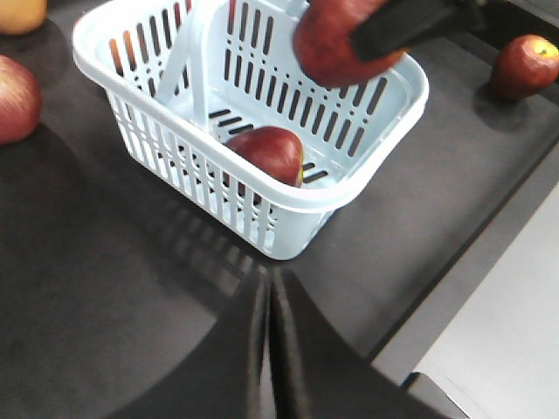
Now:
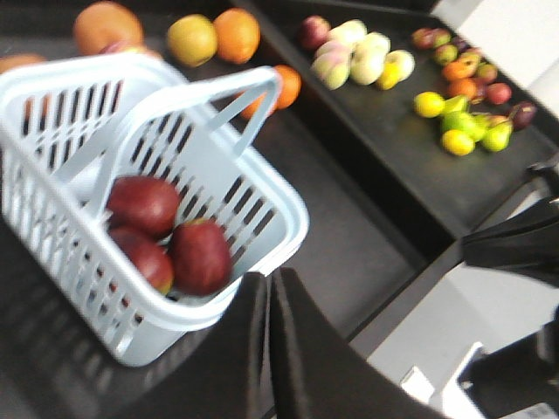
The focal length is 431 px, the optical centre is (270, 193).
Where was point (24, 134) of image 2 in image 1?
[120, 76]
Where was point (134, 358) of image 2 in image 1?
[284, 251]
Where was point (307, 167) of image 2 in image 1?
hidden
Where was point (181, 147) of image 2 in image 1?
[267, 46]
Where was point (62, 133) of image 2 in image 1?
[153, 66]
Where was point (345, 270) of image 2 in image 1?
[479, 128]
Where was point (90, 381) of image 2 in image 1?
[248, 280]
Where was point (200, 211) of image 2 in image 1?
[306, 105]
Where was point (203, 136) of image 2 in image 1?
[285, 23]
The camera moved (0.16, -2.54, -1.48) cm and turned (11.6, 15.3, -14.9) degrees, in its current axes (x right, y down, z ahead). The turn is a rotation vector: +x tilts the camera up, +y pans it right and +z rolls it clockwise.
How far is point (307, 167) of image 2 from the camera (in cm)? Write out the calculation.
Same point in image 1: hidden, so can't triangulate
Depth by eye ≈ 76.6 cm
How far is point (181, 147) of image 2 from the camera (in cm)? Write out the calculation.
Same point in image 1: (267, 46)
Lens distortion: small
With the camera's turn undone = (267, 46) rotated by (-11.6, -15.3, 14.9) degrees = (180, 124)
Parallax in y = 124 − 147 = -23 px
Pixels from centre = 124 − 193 = -69 px
Depth = (focal length × move down − pixels from centre × move ahead) / parallax = (431 × (-2.54) − (-69) × (-1.48)) / (-23) = (-1094.74 − 102.12) / (-23) = -1196.86 / (-23) = 52.0 cm
